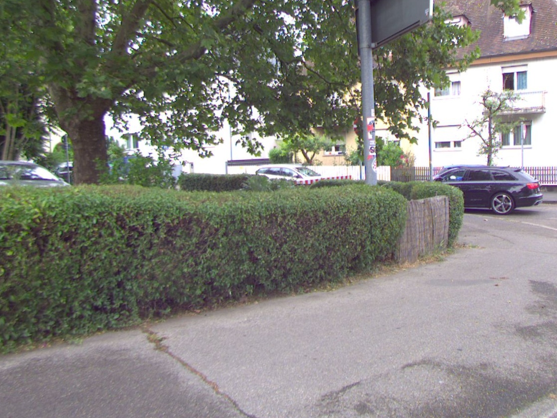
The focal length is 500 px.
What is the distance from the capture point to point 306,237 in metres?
5.12

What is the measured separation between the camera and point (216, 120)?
39.8 ft

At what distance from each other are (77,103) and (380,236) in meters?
6.28

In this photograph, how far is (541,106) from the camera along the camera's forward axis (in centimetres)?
2302

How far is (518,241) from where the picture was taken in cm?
851

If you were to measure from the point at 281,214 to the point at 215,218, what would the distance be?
0.75 meters

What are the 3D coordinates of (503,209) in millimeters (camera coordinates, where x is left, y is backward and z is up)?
(-6921, -14628, -41)

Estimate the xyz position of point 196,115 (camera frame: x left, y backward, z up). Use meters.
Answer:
(2.03, -12.52, 2.26)

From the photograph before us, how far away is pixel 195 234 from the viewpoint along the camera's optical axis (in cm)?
435

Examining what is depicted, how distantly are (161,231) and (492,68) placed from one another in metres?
25.5

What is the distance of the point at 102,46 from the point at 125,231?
5.49 meters

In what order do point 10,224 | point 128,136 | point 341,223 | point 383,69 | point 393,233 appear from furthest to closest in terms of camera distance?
point 128,136 > point 383,69 > point 393,233 > point 341,223 > point 10,224

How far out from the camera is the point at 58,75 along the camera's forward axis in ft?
27.5

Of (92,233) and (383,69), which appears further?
(383,69)

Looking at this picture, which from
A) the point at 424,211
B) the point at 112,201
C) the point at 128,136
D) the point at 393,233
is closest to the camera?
the point at 112,201

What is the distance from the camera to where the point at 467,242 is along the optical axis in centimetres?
867

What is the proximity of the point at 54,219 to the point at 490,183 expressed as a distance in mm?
13735

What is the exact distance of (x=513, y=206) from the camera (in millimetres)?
14416

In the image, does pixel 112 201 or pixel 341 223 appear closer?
pixel 112 201

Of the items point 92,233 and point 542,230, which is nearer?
point 92,233

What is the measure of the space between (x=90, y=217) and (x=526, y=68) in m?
25.9

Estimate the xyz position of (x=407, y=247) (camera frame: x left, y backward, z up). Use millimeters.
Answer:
(-1776, -6705, -514)

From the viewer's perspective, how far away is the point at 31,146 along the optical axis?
2252 centimetres
